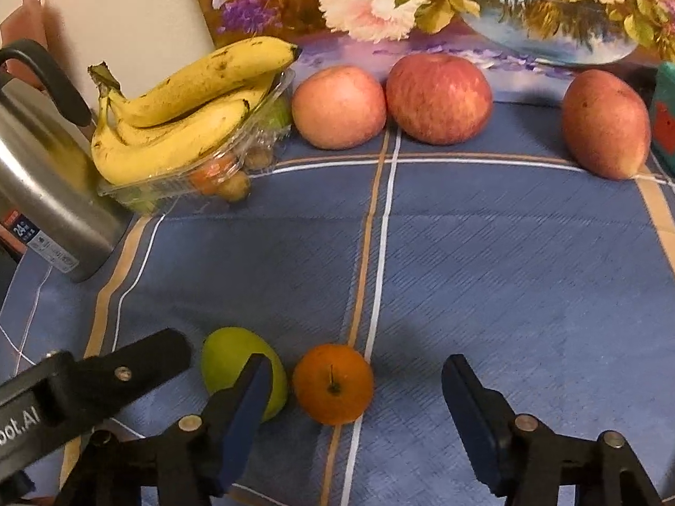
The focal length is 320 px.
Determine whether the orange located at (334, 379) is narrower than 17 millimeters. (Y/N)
N
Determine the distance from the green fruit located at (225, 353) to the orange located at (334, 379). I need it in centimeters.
The distance is about 5.3 centimeters.
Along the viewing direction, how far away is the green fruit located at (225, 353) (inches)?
It's 5.5 inches away.
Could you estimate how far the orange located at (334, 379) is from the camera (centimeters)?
That's 13.1 centimeters.
